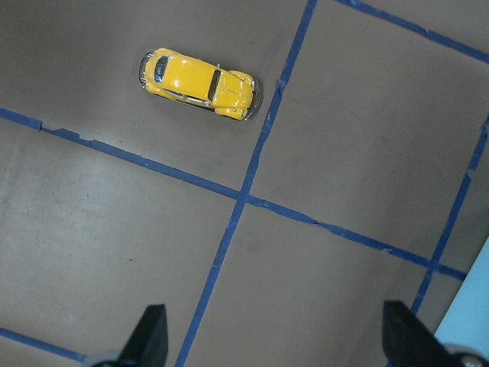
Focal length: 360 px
Tell me if the yellow beetle car at (172, 76) would slide into a 8 cm opening without touching the sides.
Options: Yes | No
Answer: Yes
If you measured the yellow beetle car at (172, 76) with a tape, what would you get along its longest side?
Options: 40.2 cm | 7.8 cm | 23.3 cm | 13.5 cm
Answer: 13.5 cm
